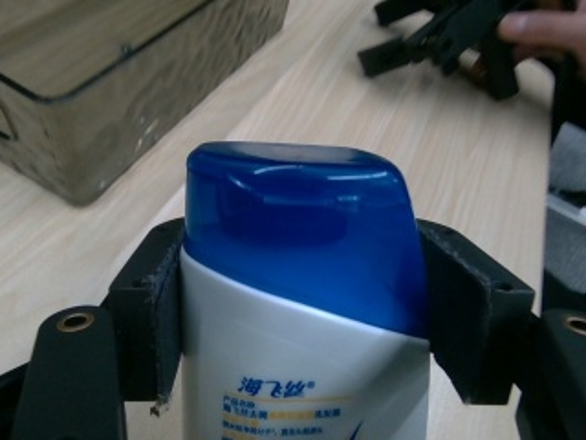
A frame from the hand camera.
Which is farther out, the blue cap seen at (303, 228) or the bin seen at (61, 101)?
Answer: the bin
Please tell me the depth of the surface at (585, 327) as seen from the camera.
Answer: approximately 68 mm
What's the z-distance of the surface at (8, 189) from the camera?
Answer: approximately 209 mm
Estimate how far from the lens the surface at (453, 248) is.
Answer: approximately 86 mm
Which has the larger distance to the camera, the surface at (482, 24) or the surface at (182, 63)?
Answer: the surface at (482, 24)
Compute the depth of the surface at (246, 85) in camera coordinates.
Answer: approximately 307 mm
